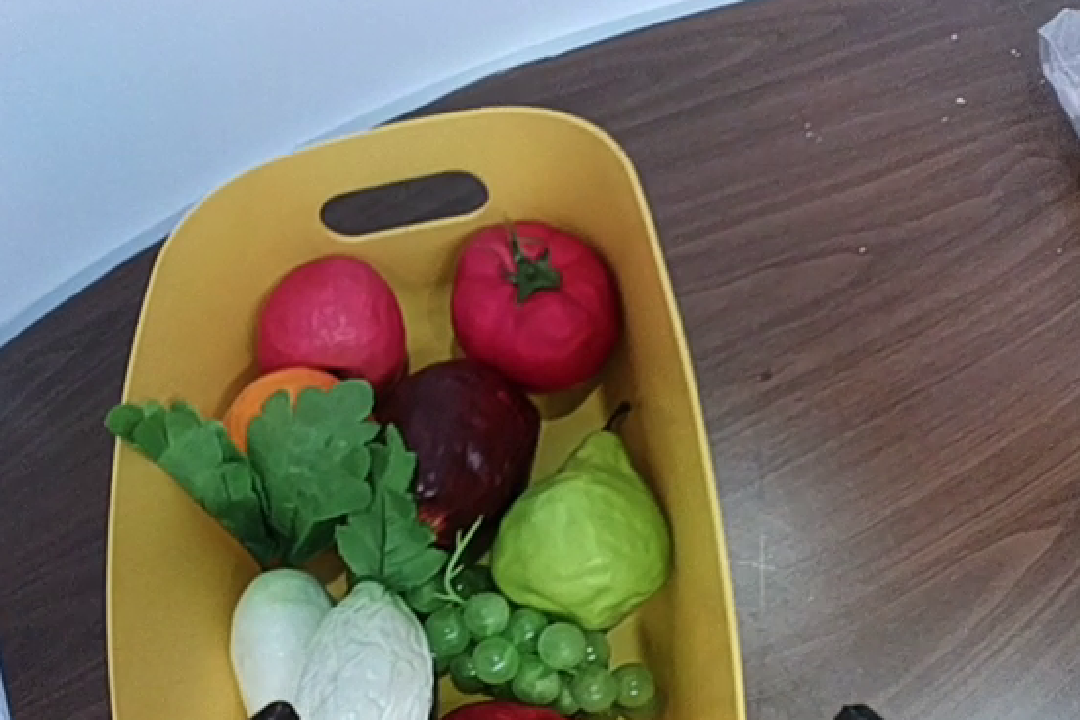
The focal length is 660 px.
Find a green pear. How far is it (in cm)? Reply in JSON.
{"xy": [584, 539], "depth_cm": 23.2}
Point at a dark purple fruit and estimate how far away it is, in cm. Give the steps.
Pixel: (468, 433)
Edge pixels: (434, 365), (501, 513)
Size in pixels = √((501 − 434)² + (513 − 365)²) = 162 px
True size ≈ 6.6 cm
Distance = focal length × true size / size in pixels = 660 × 6.6 / 162 = 26.9 cm
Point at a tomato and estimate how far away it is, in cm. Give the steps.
Pixel: (537, 302)
Edge pixels: (536, 224), (536, 392)
Size in pixels = 392 − 224 = 168 px
True size ≈ 7.6 cm
Distance = focal length × true size / size in pixels = 660 × 7.6 / 168 = 29.9 cm
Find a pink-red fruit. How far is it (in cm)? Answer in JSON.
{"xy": [329, 317], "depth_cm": 28.0}
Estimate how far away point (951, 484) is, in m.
0.293
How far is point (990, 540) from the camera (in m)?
0.280
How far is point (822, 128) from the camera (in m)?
0.381
